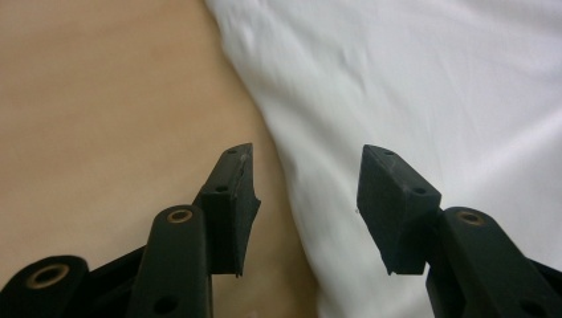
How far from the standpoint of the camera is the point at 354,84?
200mm

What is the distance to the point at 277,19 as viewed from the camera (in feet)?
0.735

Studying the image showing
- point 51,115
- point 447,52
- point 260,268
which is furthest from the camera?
point 447,52

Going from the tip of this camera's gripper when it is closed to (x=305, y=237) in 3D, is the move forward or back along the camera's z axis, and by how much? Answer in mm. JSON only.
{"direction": "forward", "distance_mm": 32}

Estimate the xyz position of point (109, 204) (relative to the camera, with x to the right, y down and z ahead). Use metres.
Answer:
(-0.090, 0.024, 0.150)

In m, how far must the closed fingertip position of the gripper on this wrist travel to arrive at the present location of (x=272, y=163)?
0.058

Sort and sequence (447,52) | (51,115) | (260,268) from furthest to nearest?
1. (447,52)
2. (51,115)
3. (260,268)

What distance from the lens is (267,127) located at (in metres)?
0.182

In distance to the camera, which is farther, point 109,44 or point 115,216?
point 109,44

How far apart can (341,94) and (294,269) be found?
11.7 cm

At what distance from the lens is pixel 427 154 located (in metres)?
0.182

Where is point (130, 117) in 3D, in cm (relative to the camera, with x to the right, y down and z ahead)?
(-9.3, -2.6, 17.6)

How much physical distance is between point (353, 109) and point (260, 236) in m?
0.102

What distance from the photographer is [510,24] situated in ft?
0.811

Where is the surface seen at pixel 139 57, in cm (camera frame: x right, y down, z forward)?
(-9.9, -7.1, 20.0)

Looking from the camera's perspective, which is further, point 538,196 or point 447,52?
point 447,52

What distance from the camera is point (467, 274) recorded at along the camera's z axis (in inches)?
2.14

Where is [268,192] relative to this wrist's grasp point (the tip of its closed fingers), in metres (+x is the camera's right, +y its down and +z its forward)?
(-0.017, 0.011, 0.047)

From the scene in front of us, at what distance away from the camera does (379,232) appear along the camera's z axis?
3.50 inches

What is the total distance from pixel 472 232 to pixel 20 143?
21.6 cm

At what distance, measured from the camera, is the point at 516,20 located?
25.1 cm

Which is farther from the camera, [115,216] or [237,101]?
[237,101]

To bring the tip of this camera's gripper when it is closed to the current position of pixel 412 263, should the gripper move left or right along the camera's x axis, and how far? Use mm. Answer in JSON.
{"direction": "right", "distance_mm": 27}

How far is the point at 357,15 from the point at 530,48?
0.474ft

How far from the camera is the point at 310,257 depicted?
0.141 m

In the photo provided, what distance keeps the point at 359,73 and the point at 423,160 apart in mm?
75

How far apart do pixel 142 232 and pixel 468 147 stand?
20.2 cm
